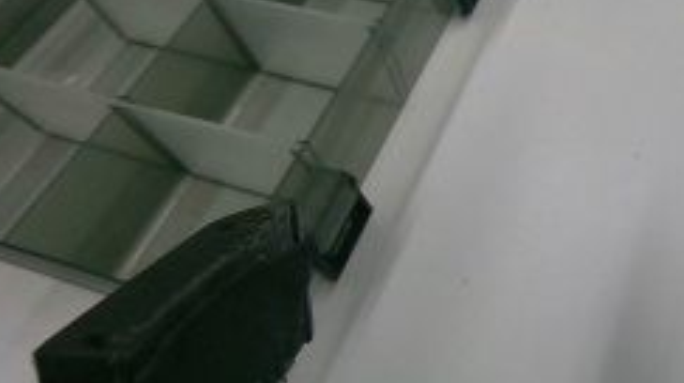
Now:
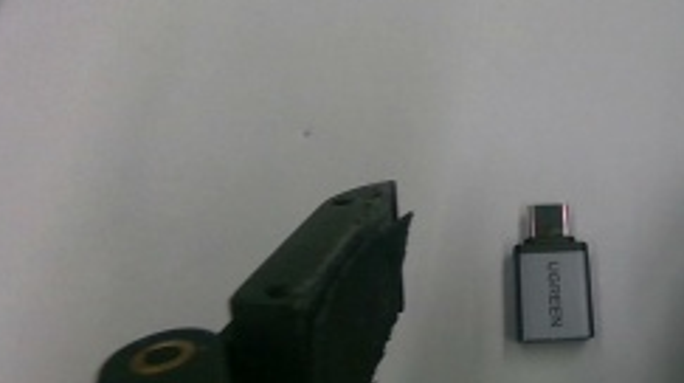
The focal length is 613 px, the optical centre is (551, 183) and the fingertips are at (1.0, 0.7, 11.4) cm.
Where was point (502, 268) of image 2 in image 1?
out of view
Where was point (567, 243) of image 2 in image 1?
out of view
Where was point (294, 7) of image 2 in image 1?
[631, 84]
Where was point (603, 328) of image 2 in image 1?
out of view
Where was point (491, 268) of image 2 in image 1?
out of view
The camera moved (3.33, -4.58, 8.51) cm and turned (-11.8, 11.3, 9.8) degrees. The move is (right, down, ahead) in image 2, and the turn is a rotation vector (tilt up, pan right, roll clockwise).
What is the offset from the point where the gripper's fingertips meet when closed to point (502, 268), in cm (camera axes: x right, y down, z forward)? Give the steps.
In image 1: out of view, so can't triangulate
Depth ~ 12.4 cm
Right of the camera = (x - centre x) * depth / focal length = (502 - 551) * 12.4 / 613 = -1.0 cm
Down from the camera = (y - centre y) * depth / focal length = (268 - 183) * 12.4 / 613 = 1.7 cm
Offset = (right, down, depth) - fingertips = (-1.0, 1.7, 12.4) - (1.0, 0.7, 11.4) = (-2.0, 1.0, 1.0) cm
Between the fingers? maybe
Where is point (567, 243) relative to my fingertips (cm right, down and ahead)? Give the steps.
In image 1: out of view, so can't triangulate
Depth ~ 12.0 cm
Right of the camera = (x - centre x) * depth / focal length = (567 - 551) * 12.0 / 613 = 0.3 cm
Down from the camera = (y - centre y) * depth / focal length = (243 - 183) * 12.0 / 613 = 1.2 cm
Offset = (right, down, depth) - fingertips = (0.3, 1.2, 12.0) - (1.0, 0.7, 11.4) = (-0.7, 0.5, 0.6) cm
Between the fingers? yes
